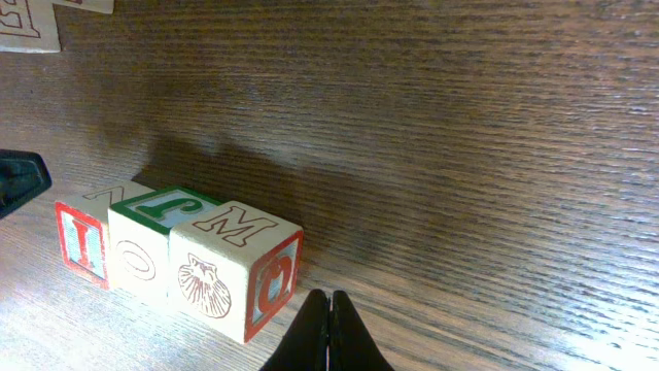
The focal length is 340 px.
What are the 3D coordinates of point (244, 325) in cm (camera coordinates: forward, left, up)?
(9.8, 2.4, -4.2)

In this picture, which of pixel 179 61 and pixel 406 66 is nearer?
pixel 406 66

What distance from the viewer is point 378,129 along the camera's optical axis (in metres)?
0.096

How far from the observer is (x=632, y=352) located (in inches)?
3.23

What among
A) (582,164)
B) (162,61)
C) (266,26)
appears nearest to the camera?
(582,164)

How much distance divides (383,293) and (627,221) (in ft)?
0.217

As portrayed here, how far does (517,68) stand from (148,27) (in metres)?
0.125

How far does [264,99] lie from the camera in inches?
4.35

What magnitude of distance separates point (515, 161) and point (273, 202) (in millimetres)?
76

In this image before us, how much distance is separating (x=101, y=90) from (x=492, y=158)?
15.8cm

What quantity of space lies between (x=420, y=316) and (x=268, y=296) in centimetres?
4.8

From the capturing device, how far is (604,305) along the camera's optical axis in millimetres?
82

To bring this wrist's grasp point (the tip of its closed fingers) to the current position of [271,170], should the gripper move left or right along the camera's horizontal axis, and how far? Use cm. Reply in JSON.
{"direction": "left", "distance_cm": 1.9}

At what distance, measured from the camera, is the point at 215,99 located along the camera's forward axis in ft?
0.390

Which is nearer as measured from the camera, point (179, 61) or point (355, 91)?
point (355, 91)

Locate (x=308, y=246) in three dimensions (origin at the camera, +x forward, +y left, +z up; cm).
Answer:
(11.7, 0.6, -2.2)

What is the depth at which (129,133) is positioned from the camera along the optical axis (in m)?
0.145

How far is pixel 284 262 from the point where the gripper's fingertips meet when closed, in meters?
0.022

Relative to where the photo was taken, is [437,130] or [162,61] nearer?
[437,130]

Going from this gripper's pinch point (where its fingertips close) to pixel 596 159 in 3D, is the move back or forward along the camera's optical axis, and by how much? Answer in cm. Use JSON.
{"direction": "back", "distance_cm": 1.9}

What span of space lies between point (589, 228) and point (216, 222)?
10.3 centimetres

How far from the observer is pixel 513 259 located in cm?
8.9

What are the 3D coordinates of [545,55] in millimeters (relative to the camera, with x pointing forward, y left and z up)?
(76, -50, 29)

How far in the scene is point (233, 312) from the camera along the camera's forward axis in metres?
0.098

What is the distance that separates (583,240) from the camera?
8.1 cm

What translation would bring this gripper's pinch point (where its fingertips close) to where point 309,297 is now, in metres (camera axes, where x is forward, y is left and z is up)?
(-0.008, 0.004, 0.005)

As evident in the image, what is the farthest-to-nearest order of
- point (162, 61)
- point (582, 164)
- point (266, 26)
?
1. point (162, 61)
2. point (266, 26)
3. point (582, 164)
